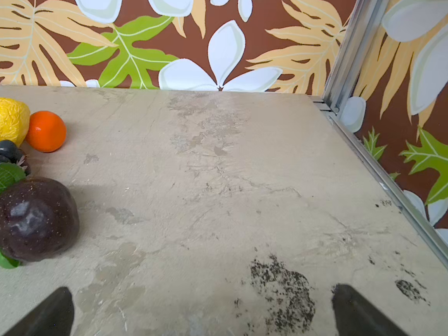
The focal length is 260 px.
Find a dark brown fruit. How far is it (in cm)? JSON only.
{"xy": [33, 217], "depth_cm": 18.0}
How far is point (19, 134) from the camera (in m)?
0.261
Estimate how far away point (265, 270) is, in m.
0.217
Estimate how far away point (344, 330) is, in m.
0.088
